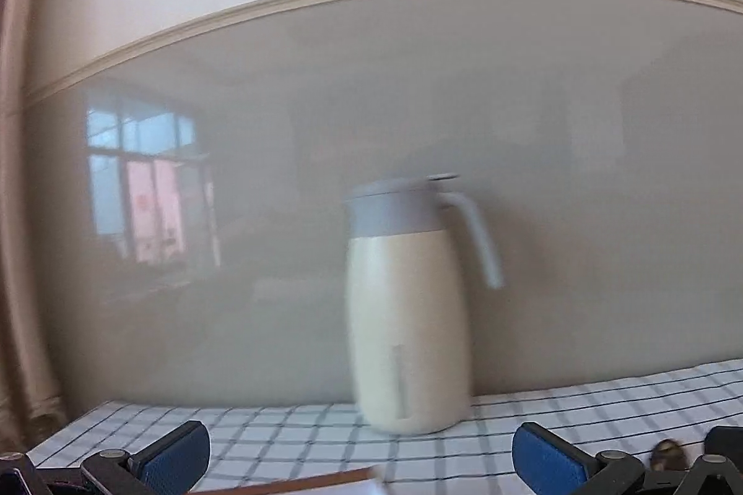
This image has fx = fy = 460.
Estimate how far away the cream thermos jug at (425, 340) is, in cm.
49.1
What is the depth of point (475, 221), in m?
0.469
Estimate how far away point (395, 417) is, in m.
0.488
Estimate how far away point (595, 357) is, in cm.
56.3
